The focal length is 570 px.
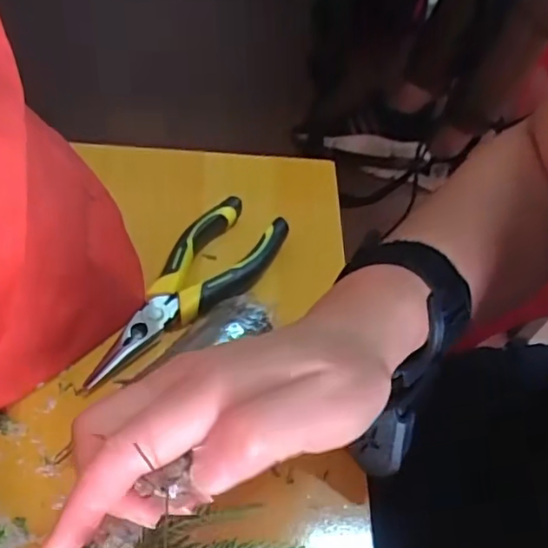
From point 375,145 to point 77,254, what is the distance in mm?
948

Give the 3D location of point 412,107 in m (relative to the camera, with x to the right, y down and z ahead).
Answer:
(0.241, -0.279, 1.205)

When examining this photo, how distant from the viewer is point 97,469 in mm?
165

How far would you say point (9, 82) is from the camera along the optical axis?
248 millimetres

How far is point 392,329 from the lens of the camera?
0.228m

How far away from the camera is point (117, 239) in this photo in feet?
1.103

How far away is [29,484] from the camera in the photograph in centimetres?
26.2

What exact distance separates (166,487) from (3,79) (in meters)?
0.180

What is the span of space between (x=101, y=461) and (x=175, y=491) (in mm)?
26

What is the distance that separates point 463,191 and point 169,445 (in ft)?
0.751

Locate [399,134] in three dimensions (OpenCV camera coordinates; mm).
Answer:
(227, -241, 1239)

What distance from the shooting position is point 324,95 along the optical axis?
1.089 metres

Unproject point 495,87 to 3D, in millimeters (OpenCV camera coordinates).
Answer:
(387, -308, 1213)

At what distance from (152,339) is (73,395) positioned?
0.055 m

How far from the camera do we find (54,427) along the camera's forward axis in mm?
284

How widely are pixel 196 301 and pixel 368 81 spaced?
860mm

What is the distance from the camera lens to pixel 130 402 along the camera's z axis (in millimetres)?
193

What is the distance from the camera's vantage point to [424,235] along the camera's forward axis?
1.084 feet
